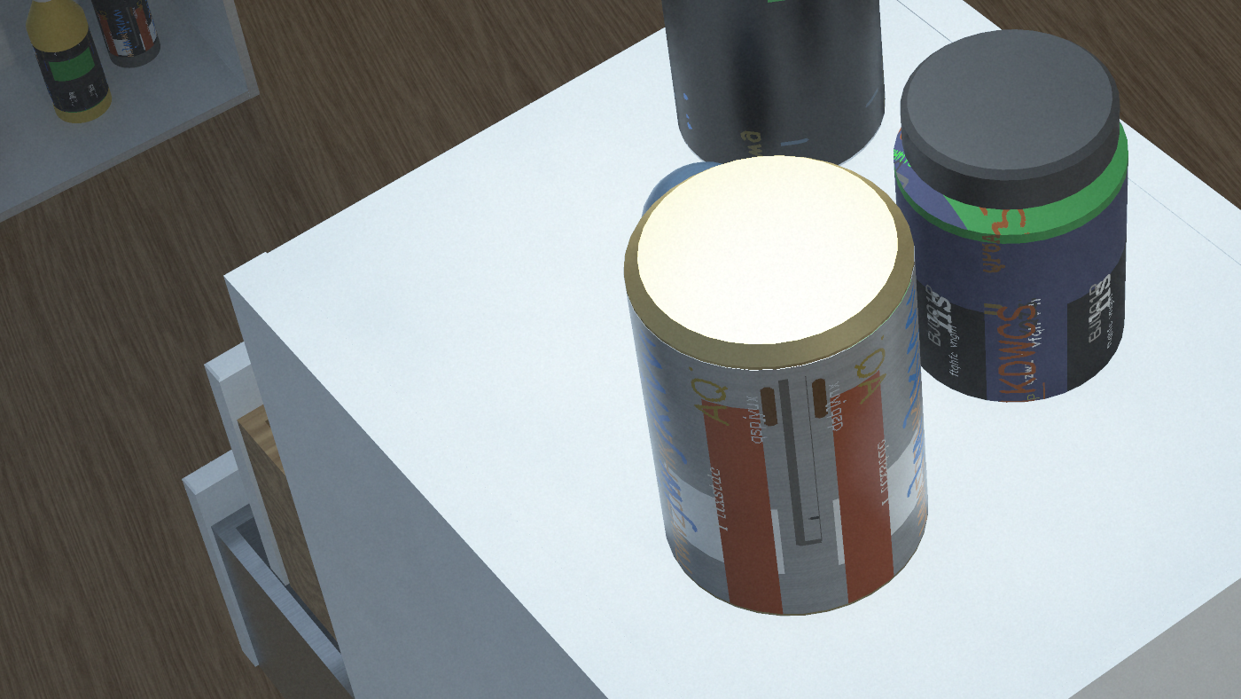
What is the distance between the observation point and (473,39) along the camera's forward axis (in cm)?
296.8

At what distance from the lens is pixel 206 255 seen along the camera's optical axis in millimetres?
2801

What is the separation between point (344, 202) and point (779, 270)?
212.7cm

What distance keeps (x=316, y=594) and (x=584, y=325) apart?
328 millimetres

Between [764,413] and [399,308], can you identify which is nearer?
[764,413]

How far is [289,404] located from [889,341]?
0.850 ft

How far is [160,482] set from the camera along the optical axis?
2614 millimetres

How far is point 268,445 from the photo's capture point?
1.111m

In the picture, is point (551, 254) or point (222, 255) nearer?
point (551, 254)

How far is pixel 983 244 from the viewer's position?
78.1 cm

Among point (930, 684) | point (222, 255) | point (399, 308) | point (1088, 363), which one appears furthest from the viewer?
point (222, 255)

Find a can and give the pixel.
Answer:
(782, 381)

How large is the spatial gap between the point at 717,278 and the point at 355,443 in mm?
183

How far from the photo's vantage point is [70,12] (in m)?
2.853

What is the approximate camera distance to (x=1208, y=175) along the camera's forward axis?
2723mm

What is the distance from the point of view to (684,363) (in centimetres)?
72.3

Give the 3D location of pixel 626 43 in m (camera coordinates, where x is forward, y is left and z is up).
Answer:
(2.937, -0.006, 0.309)

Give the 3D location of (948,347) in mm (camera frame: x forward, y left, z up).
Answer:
(820, -93, 1)
